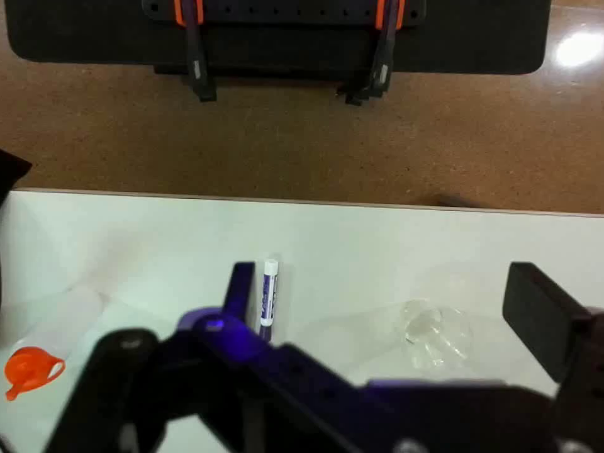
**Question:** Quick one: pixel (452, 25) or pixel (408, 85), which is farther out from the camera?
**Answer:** Pixel (408, 85)

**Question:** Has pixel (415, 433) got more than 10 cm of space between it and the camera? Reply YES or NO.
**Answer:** NO

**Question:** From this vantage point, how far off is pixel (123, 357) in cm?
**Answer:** 10.0 cm

